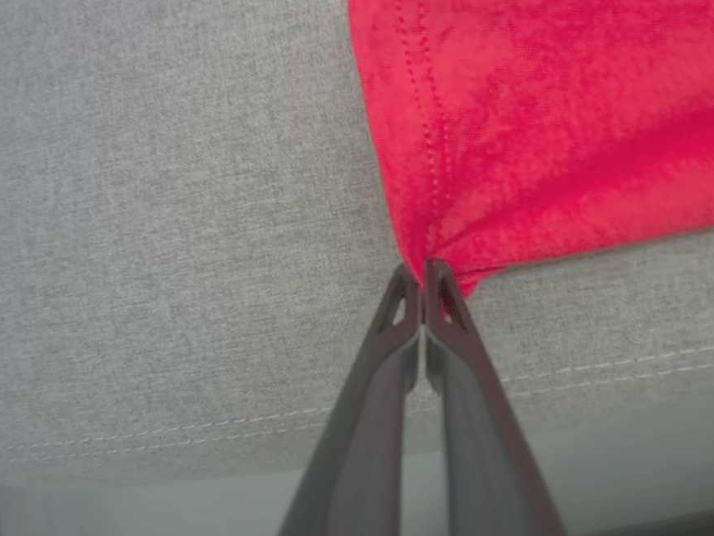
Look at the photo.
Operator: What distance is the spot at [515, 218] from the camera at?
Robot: 10.9 cm.
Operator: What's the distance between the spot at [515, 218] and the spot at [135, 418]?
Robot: 15.1 cm.
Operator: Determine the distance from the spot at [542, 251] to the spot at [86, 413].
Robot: 17.1 cm.
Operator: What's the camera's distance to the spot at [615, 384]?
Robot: 11.9 cm.
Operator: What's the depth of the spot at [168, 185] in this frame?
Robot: 14.4 cm.
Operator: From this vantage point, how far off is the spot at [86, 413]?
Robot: 16.1 cm.
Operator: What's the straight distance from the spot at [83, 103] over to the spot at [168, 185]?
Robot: 5.0 cm.
